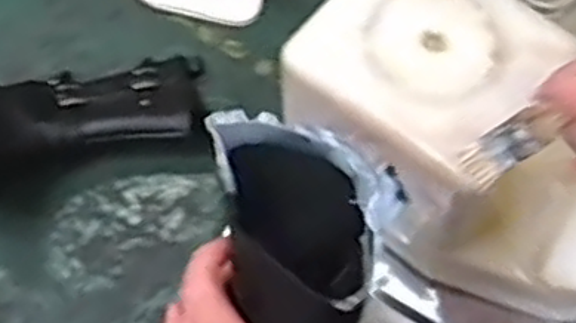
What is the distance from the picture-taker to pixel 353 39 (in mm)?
564

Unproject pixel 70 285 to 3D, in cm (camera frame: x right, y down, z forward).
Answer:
(-17.0, 9.6, 73.8)

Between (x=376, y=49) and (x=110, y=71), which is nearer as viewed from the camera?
(x=376, y=49)

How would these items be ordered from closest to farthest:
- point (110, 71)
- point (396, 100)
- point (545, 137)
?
point (545, 137), point (396, 100), point (110, 71)

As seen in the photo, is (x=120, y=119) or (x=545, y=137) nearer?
(x=545, y=137)

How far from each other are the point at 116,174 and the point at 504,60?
374 millimetres

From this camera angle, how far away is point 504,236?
0.624 metres

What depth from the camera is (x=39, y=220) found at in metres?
0.781

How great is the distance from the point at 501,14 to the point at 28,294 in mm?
422

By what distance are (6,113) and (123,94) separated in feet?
0.308

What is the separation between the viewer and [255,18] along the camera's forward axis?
2.778 feet

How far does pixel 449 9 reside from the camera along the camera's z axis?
56.9cm

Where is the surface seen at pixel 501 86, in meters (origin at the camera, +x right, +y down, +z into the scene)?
(0.127, -0.044, 0.546)

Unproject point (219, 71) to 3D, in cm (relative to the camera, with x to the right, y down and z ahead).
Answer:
(-6.0, -8.0, 82.7)

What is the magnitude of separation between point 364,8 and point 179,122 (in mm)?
246

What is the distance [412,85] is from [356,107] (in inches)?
1.48

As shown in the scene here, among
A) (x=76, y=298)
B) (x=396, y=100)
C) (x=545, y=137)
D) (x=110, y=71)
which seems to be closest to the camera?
(x=545, y=137)

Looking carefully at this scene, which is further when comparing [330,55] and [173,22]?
[173,22]

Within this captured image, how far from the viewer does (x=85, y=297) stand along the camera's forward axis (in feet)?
2.395

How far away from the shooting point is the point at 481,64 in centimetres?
55.5

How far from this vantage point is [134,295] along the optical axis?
72.4 centimetres

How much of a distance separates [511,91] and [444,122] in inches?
1.73

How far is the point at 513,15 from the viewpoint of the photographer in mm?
568
